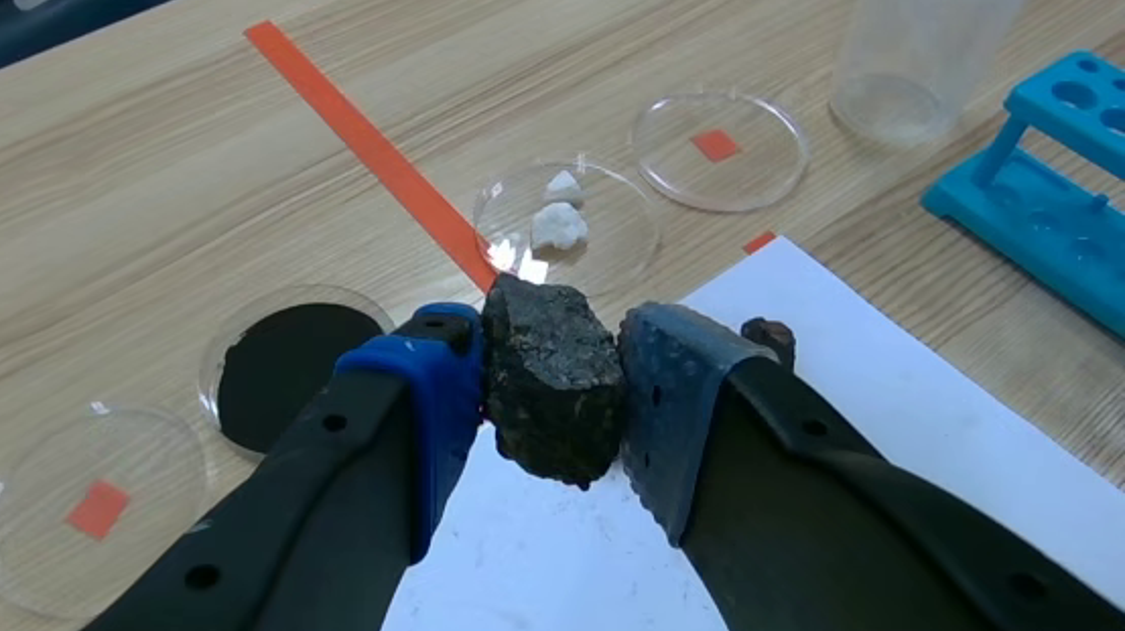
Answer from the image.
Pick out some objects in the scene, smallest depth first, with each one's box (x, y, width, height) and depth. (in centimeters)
1. clear petri dish: [197, 286, 197, 175]; 35.6 cm
2. blue test tube rack: [922, 51, 203, 286]; 36.4 cm
3. white rock: [532, 201, 57, 51]; 38.2 cm
4. clear petri dish: [473, 154, 187, 142]; 39.5 cm
5. white rock: [544, 170, 41, 37]; 39.8 cm
6. clear petri dish: [632, 89, 178, 124]; 42.6 cm

